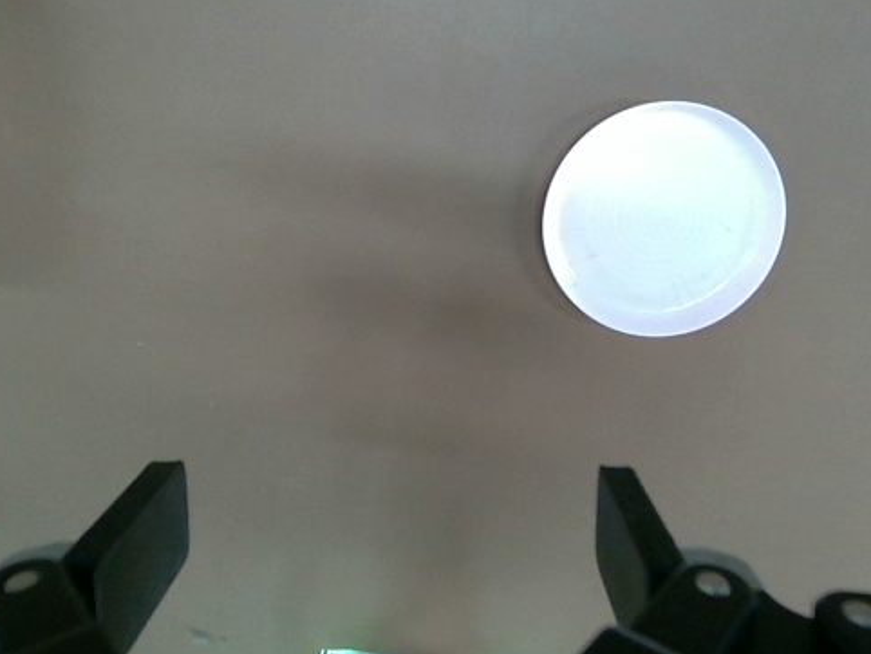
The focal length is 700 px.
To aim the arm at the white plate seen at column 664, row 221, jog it 18.6 centimetres to the right and 2.1 centimetres up.
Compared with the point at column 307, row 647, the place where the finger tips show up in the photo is higher.
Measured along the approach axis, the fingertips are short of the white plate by 38.7 centimetres.
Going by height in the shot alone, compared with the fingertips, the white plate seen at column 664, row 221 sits higher.
